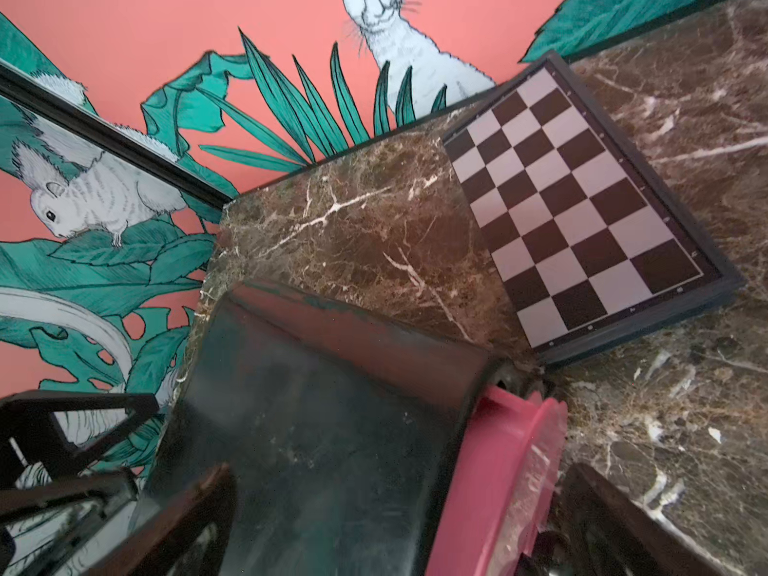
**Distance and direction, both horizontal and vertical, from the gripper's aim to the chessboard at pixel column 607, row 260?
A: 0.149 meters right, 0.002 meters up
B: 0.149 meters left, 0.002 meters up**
A

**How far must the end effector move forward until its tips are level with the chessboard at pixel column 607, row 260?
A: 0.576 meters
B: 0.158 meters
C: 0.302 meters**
B

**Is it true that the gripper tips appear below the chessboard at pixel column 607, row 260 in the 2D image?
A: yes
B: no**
A

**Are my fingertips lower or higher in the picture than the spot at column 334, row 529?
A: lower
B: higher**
B

